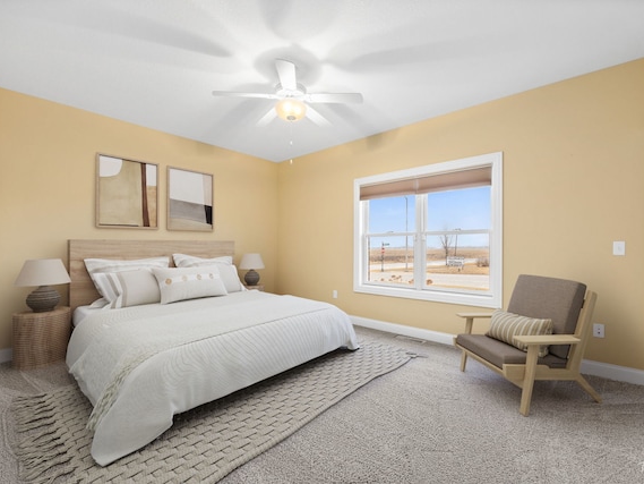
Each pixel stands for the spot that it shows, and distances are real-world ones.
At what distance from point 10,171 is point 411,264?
433 centimetres

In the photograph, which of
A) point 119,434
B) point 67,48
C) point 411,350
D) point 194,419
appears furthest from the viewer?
point 411,350

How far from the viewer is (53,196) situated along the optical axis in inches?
129

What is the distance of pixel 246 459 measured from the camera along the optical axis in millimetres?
1611

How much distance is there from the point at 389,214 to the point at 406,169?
67 cm

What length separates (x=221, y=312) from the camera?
273 centimetres

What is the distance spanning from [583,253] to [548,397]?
1285mm

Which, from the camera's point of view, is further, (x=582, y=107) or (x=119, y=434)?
(x=582, y=107)

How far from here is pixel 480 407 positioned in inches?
80.9

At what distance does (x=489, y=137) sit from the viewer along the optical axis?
3.10 meters

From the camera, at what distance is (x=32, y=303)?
291cm

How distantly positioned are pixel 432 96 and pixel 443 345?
2.68m

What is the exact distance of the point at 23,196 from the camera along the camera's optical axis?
10.2 feet

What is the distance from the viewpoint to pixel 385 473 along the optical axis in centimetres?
151

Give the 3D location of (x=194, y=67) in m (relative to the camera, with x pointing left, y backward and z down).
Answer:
(1.07, -2.60, -1.46)

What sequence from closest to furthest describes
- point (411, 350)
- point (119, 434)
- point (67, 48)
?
point (119, 434) < point (67, 48) < point (411, 350)

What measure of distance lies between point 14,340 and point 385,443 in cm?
328

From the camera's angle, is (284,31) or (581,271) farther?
(581,271)

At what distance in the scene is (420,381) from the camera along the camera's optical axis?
2501 mm

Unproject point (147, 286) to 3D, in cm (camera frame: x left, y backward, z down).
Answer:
(176, -318, 45)

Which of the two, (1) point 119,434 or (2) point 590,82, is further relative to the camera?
(2) point 590,82

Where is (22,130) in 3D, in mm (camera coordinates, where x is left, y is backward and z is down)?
(2906, -3108, -1079)

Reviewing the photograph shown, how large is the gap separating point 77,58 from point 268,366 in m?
2.88
